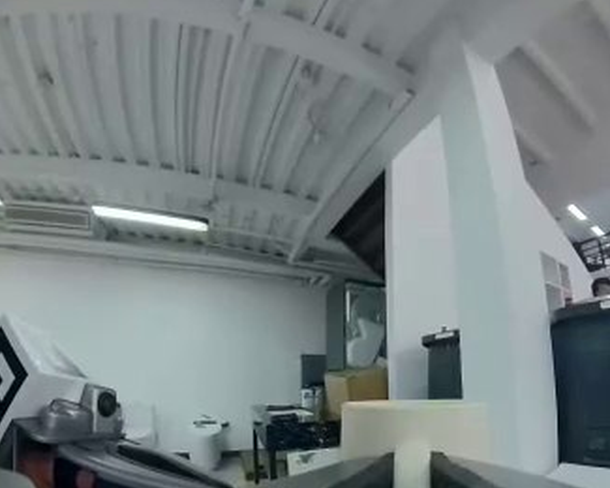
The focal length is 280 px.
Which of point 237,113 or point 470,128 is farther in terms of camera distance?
point 237,113

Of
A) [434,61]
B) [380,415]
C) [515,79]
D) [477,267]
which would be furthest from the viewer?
[515,79]

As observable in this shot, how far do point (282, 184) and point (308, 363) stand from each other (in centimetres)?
228.6

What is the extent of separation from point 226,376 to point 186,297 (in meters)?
1.165

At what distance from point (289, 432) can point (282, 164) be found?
7.025ft

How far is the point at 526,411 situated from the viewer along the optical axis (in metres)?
0.496

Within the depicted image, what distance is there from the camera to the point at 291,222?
11.494 feet

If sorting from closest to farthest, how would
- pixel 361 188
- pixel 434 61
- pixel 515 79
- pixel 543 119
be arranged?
pixel 434 61 → pixel 361 188 → pixel 515 79 → pixel 543 119

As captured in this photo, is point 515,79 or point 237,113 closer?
point 237,113

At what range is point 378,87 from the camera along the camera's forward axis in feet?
5.239

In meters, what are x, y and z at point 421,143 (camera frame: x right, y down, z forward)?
(0.863, -0.838, 2.148)

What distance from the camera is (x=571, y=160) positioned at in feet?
13.393

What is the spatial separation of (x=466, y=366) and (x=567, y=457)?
0.488 meters

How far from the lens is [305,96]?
195.7cm

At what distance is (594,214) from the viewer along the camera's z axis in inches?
157.42

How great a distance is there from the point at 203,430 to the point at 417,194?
3.297m

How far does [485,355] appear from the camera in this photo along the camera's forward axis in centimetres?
64.6

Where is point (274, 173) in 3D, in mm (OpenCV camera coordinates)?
(-289, -651, 2818)

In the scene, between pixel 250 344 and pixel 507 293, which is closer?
pixel 507 293

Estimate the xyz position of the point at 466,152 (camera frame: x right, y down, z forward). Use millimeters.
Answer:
(557, -364, 934)

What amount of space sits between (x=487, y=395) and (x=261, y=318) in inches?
144.71

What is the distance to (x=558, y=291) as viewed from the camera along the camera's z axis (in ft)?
6.074

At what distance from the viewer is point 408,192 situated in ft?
6.369
